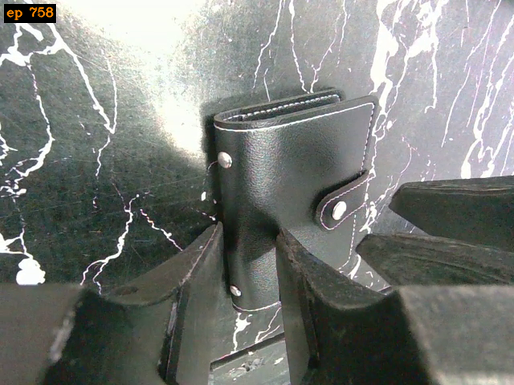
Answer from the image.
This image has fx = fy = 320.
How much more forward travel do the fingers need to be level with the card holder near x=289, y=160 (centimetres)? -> 1.2 cm.
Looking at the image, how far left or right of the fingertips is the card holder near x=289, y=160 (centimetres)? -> Right 1.7 cm.
